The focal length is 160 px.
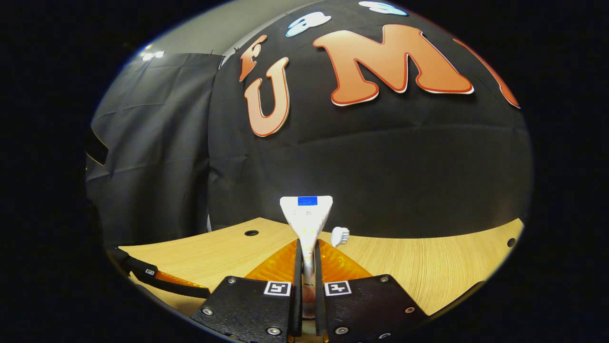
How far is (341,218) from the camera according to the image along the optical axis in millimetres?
382

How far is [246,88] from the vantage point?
1.822 ft

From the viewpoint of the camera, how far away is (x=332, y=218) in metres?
0.403

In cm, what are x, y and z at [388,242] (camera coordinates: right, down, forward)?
(20.1, 18.3, 30.3)

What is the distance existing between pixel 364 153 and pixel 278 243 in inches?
13.64

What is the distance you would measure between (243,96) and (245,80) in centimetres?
10.6

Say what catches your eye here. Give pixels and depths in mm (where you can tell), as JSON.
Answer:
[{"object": "tube", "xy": [307, 216], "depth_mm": 144}, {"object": "toothbrush", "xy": [340, 236]}]

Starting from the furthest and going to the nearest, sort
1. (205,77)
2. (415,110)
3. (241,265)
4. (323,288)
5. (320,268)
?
(205,77), (241,265), (415,110), (320,268), (323,288)

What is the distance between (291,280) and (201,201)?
0.857 meters

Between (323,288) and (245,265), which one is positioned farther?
(245,265)

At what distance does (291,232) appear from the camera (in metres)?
0.459

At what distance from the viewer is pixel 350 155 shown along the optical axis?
33.5 centimetres

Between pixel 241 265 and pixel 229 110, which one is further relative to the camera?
pixel 229 110

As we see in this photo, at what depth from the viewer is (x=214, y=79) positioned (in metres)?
0.677

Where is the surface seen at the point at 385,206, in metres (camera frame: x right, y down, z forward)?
(0.175, 0.075, 0.304)

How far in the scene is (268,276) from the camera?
0.258 feet

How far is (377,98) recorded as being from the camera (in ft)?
0.851

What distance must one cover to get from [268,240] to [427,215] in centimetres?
42.4
